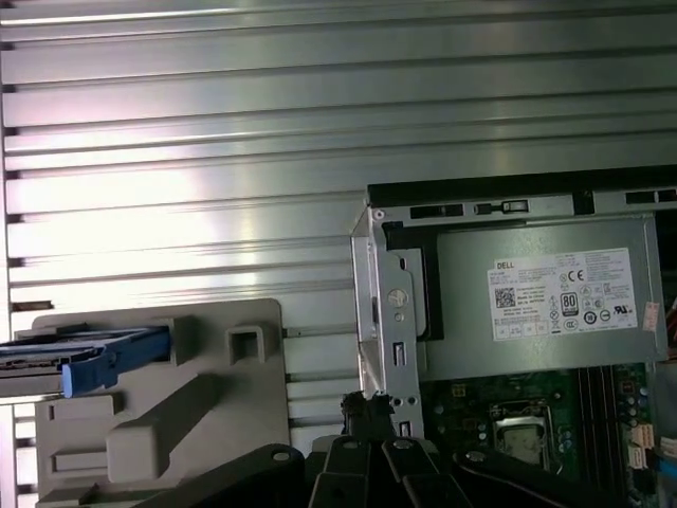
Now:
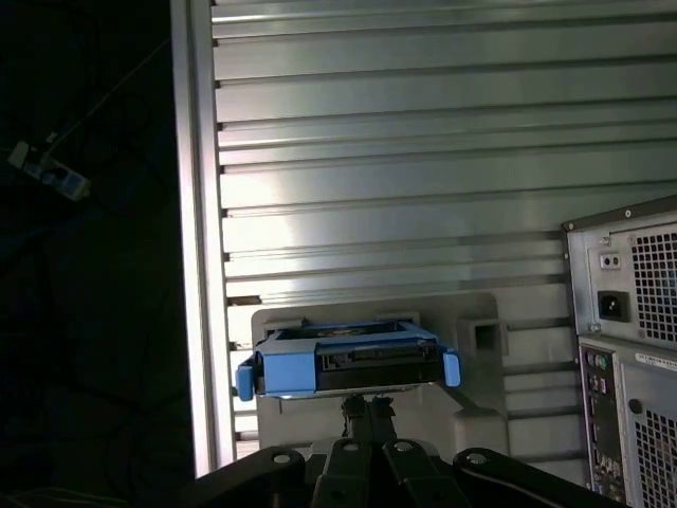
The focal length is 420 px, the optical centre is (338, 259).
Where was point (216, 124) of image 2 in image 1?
[4, 128]
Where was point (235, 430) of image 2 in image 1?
[16, 436]
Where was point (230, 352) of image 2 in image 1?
hidden
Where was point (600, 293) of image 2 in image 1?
[371, 300]
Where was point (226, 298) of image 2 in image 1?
[11, 304]
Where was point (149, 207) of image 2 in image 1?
hidden
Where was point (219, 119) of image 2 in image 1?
[8, 123]
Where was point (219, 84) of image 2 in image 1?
[13, 88]
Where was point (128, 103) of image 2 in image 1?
hidden
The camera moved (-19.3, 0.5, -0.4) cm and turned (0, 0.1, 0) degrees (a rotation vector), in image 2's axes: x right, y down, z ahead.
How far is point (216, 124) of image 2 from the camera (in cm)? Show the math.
Match in image 1: (4, 128)
Lens distortion: small
Corrected for the turn = (4, 128) rotated by (0, -0.1, 0) degrees = (3, 128)
Disparity in x = 3 - 216 = -213 px
Pixels from centre = 3 - 338 = -335 px
Depth = (focal length * move right - pixels from centre * move ahead) / disparity = (420 * (-19.3) - (-335) * (-0.4)) / (-213) = (-8106 - 134) / (-213) = -8240 / (-213) = 38.7 cm
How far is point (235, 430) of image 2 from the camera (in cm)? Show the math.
Match in image 1: (16, 436)
Lens distortion: small
Corrected for the turn = (16, 436) rotated by (0, -0.1, 0) degrees = (15, 436)
Disparity in x = 15 - 235 = -220 px
Pixels from centre = 15 - 338 = -323 px
Depth = (focal length * move right - pixels from centre * move ahead) / disparity = (420 * (-19.3) - (-323) * (-0.4)) / (-220) = (-8106 - 129.2) / (-220) = -8235.2 / (-220) = 37.4 cm
